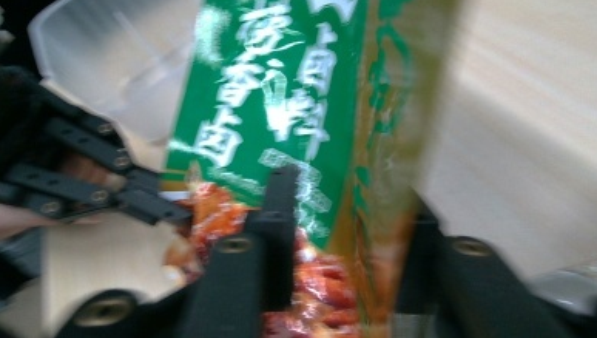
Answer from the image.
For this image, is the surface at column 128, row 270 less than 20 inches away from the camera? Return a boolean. True
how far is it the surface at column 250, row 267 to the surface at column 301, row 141 4.2 inches
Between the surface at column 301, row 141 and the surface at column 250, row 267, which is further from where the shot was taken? The surface at column 301, row 141
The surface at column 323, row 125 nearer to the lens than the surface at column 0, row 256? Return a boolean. True
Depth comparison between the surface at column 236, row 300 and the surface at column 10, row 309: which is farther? The surface at column 10, row 309
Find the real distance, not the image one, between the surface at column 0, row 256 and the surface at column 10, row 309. 6.9 inches
